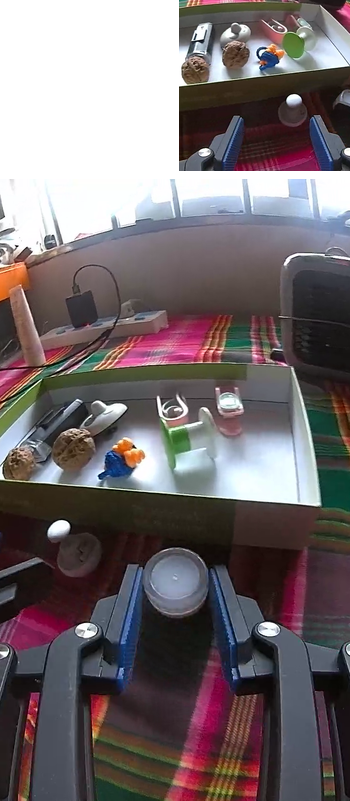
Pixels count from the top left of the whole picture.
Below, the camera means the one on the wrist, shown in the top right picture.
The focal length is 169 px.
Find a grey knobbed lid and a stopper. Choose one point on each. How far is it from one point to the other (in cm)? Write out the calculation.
Grey knobbed lid: at (236, 32), depth ~ 19.1 cm
Stopper: at (292, 112), depth ~ 13.9 cm
Difference in the image plane ~ 10.3 cm
Depth difference = 19.1 - 13.9 = 5.2 cm
Total distance = sqrt(difference in the image plane**2 + depth difference**2) = sqrt(10.3**2 + 5.2**2) = 11.5 cm
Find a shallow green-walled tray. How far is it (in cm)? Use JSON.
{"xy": [227, 93], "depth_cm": 13.8}
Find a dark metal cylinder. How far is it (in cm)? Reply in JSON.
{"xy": [201, 41], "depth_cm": 17.0}
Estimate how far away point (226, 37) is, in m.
0.192
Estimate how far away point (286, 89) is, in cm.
15.8
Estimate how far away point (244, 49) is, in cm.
17.2
